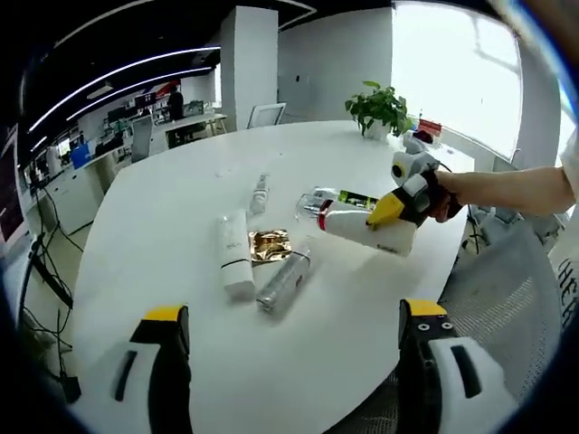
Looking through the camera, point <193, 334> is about 18 centimeters away.
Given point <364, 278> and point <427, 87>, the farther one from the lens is point <427, 87>.
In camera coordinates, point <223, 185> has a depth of 47 centimeters.
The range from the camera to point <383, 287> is 24 centimeters.
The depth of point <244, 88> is 227 centimeters.
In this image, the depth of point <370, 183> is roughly 48 centimeters.
